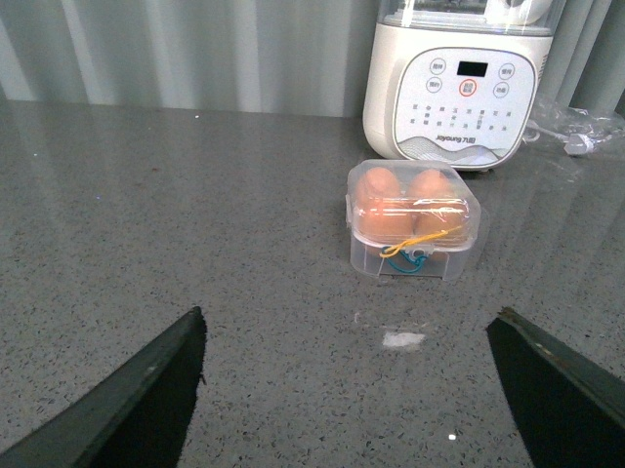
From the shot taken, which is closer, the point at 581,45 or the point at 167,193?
the point at 167,193

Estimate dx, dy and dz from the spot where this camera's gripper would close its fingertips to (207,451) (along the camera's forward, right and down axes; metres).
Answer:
(0.094, -0.062, 0.086)

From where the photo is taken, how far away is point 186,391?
0.087 meters

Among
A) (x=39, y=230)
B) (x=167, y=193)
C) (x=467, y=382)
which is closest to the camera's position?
(x=467, y=382)

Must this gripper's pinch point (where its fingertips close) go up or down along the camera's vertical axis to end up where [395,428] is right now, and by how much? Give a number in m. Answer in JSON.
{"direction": "down", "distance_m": 0.082}

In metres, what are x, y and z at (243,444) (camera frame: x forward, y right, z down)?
(0.200, -0.035, 0.106)

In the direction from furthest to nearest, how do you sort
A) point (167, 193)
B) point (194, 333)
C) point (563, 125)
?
point (563, 125) → point (167, 193) → point (194, 333)

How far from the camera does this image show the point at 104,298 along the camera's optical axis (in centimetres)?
28.8

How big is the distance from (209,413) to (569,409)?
185 mm

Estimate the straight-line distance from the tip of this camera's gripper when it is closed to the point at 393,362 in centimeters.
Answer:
16.5

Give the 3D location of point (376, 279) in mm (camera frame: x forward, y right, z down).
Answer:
(322, 53, 33)

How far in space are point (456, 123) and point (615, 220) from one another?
0.208 metres

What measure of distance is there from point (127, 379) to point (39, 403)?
196 mm

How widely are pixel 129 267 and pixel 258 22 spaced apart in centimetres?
53.9

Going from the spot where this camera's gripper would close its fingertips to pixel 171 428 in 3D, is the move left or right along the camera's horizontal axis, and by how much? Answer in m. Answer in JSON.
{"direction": "left", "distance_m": 0.038}

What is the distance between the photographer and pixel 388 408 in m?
0.221

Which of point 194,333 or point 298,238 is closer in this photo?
point 194,333

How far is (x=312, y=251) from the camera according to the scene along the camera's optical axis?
0.353 metres

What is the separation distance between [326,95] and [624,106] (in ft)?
1.719

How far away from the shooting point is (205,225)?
382mm

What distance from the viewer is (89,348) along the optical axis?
0.248m

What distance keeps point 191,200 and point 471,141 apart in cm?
33.6

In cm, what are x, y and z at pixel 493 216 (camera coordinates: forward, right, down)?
(42.8, 20.0, -2.5)

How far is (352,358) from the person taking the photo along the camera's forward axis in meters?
0.251

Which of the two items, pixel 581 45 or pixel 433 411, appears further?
pixel 581 45

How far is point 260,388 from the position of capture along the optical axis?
229 millimetres

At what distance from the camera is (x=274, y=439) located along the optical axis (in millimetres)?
203
